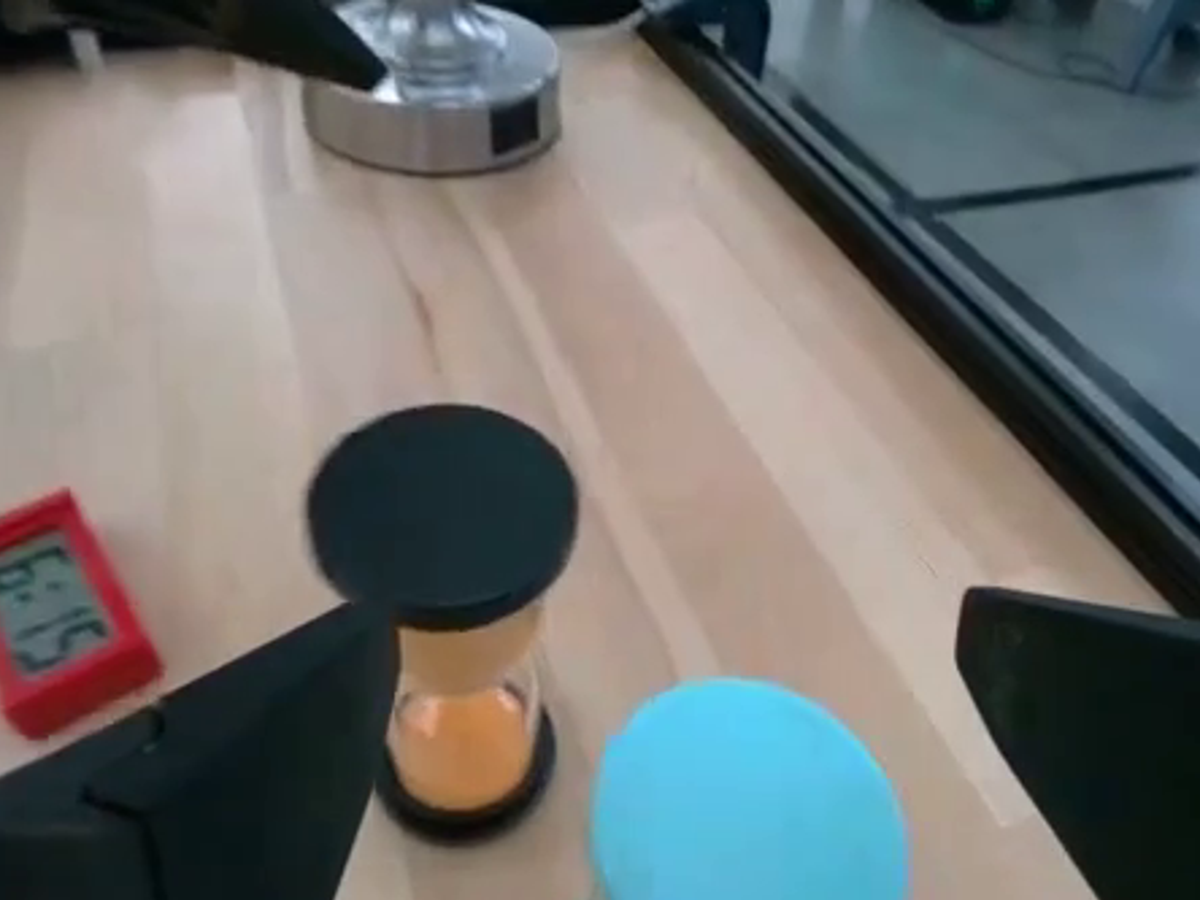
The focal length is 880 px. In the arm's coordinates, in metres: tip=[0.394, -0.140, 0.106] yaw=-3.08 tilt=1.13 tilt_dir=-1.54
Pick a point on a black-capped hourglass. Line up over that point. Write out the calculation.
Black-capped hourglass: at (444, 628)
Spot straight below the gripper: (666, 732)
Offset right in the image ≈ -0.035 m
Offset up in the image ≈ 0.019 m
Image right, in the arm's axes = (cos(yaw), sin(yaw)) = (cos(-3.08), sin(-3.08)) = (-0.998, -0.062)
Image up, in the arm's axes = (-sin(yaw), cos(yaw)) = (0.062, -0.998)
Move = offset right × image right + offset up × image up = -0.035 × (-0.998, -0.062) + 0.019 × (0.062, -0.998) = (0.036, -0.017) m
New position = tip + move = (0.394, -0.140) + (0.036, -0.017) = (0.430, -0.157) m
Length of the move = √(0.036² + (-0.017)²) = 0.040 m
Lined up before moving (within 0.02 m)? 0.040 ≥ 0.02, so no
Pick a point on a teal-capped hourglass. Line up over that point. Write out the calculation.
Teal-capped hourglass: at (744, 828)
Spot straight below the gripper: (666, 732)
Offset right in the image ≈ 0.010 m
Offset up in the image ≈ -0.014 m
Image right, in the arm's axes = (cos(yaw), sin(yaw)) = (cos(-3.08), sin(-3.08)) = (-0.998, -0.062)
Image up, in the arm's axes = (-sin(yaw), cos(yaw)) = (0.062, -0.998)
Move = offset right × image right + offset up × image up = 0.010 × (-0.998, -0.062) + (-0.014) × (0.062, -0.998) = (-0.011, 0.013) m
New position = tip + move = (0.394, -0.140) + (-0.011, 0.013) = (0.383, -0.127) m
Length of the move = √((-0.011)² + 0.013²) = 0.017 m
Lined up before moving (within 0.02 m)? 0.017 < 0.02, so yes
